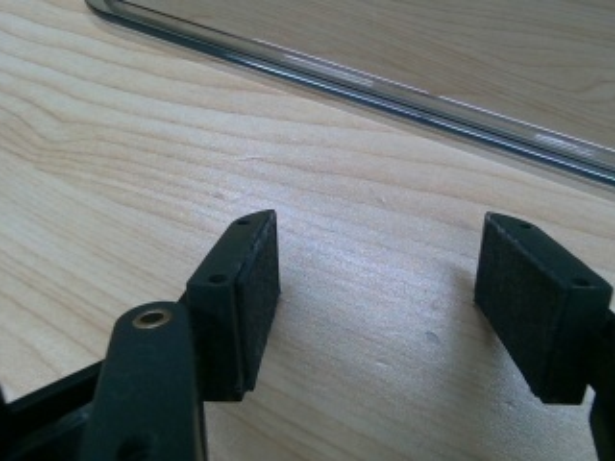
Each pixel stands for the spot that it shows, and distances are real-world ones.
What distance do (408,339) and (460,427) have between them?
22mm

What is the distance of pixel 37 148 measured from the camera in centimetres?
13.9

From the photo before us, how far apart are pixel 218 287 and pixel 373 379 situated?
49 millimetres

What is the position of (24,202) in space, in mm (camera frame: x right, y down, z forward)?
(-82, -8, 128)

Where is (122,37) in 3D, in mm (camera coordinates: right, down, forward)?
(-70, -73, 164)

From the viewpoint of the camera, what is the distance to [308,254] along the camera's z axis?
4.46 inches

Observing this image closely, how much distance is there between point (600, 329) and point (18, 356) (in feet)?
0.409

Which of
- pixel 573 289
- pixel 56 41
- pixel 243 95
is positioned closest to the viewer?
pixel 573 289

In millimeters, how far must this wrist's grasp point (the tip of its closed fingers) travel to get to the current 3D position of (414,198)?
21

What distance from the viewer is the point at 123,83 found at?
0.496 ft

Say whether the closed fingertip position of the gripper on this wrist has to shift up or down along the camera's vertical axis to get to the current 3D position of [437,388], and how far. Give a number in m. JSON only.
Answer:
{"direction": "down", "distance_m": 0.030}

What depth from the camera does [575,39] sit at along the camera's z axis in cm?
14.8

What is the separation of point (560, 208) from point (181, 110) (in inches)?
4.83

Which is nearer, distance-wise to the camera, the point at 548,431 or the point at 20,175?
the point at 548,431

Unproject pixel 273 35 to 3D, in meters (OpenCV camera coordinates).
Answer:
(-0.012, -0.074, 0.159)

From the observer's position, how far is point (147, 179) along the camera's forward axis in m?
0.130

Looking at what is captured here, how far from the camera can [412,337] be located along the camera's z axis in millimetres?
100

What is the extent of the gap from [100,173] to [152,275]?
4.1cm

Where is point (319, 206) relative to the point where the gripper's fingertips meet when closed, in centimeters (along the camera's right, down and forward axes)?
(-1.5, -1.3, 0.9)

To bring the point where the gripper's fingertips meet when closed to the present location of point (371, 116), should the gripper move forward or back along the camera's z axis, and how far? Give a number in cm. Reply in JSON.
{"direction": "forward", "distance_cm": 2.5}

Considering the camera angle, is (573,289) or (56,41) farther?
(56,41)

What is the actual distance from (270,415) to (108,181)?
3.30 inches

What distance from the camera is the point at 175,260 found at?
11.5 cm

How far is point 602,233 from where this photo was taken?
109 millimetres

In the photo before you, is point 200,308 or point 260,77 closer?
point 200,308

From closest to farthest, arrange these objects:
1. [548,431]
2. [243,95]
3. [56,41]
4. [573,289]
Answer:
[573,289], [548,431], [243,95], [56,41]

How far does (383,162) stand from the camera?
0.127 meters
